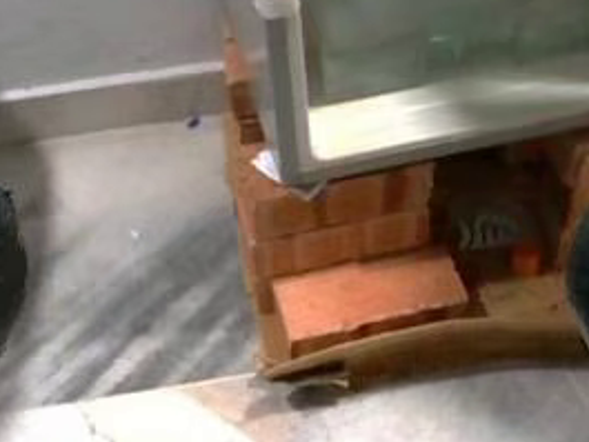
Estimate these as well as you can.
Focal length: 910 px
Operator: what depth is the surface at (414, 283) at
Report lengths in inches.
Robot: From the lens, the surface at (414, 283) is about 40.6 in away.
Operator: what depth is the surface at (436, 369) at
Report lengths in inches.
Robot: From the lens, the surface at (436, 369) is about 40.2 in away.
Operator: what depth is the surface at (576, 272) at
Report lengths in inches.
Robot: From the lens, the surface at (576, 272) is about 4.0 in away.
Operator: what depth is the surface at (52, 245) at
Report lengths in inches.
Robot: From the lens, the surface at (52, 245) is about 47.3 in away.
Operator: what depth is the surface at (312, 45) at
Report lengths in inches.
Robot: From the lens, the surface at (312, 45) is about 36.6 in away.
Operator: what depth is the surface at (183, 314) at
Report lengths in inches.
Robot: From the lens, the surface at (183, 314) is about 43.5 in away.
